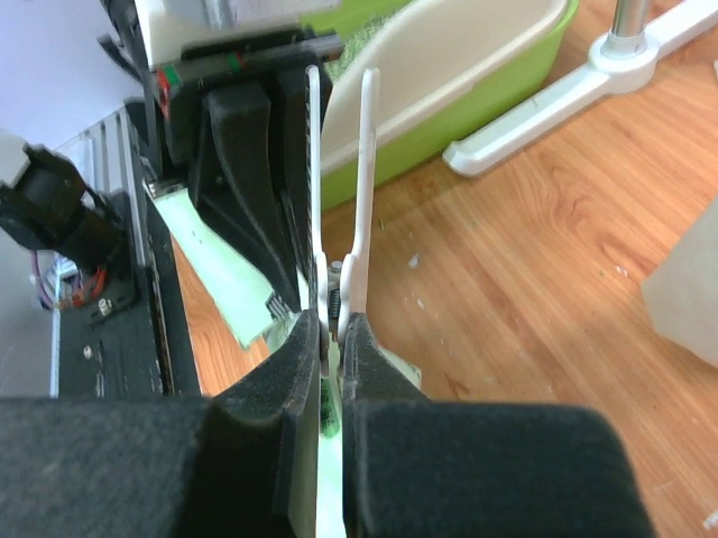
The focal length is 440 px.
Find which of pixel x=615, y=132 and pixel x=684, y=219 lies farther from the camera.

Pixel x=615, y=132.

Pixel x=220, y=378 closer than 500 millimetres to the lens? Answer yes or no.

Yes.

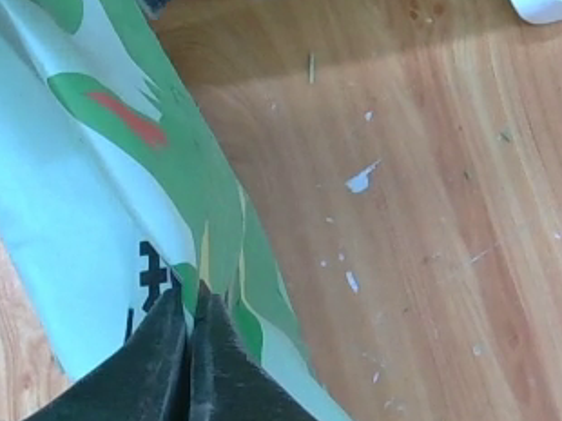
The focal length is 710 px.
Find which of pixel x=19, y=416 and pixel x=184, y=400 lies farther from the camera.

Pixel x=19, y=416.

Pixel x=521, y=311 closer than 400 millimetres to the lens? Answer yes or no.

Yes.

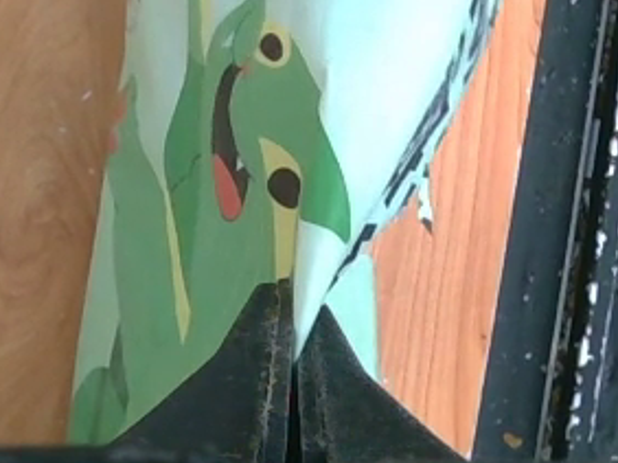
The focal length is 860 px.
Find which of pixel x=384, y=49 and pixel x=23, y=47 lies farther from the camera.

Pixel x=23, y=47.

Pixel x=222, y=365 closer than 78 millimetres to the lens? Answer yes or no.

No.

